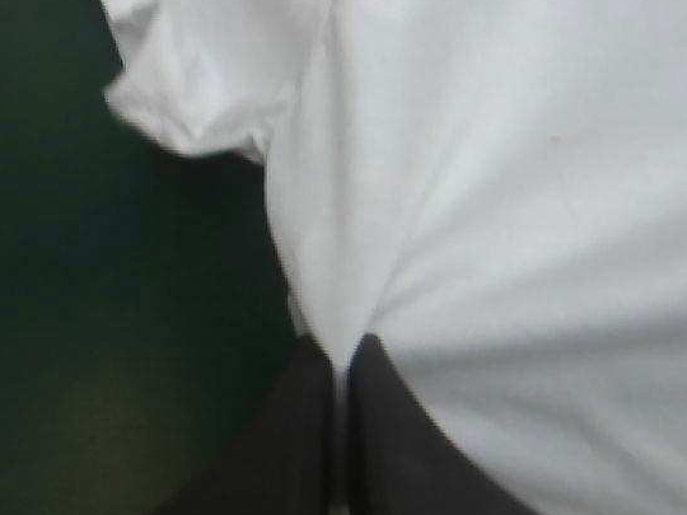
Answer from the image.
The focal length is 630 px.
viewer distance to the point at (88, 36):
0.24 m
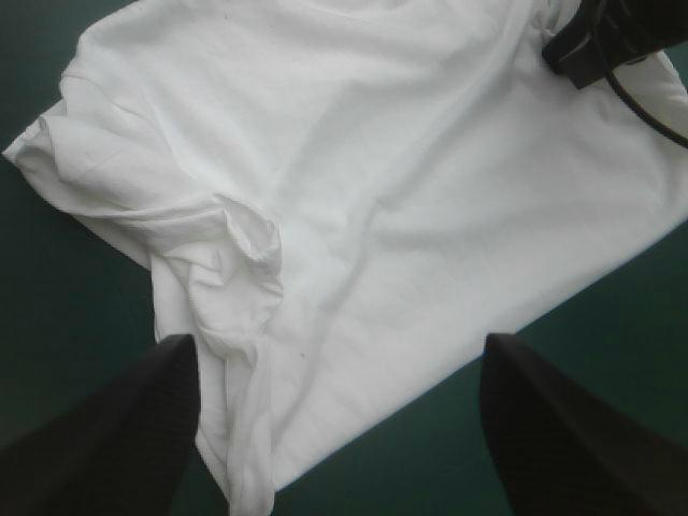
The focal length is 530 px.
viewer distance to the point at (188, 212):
0.31 m
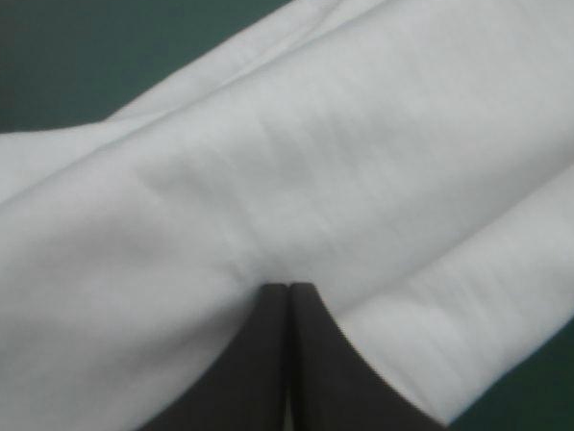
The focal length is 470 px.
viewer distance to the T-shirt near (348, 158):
0.12 m
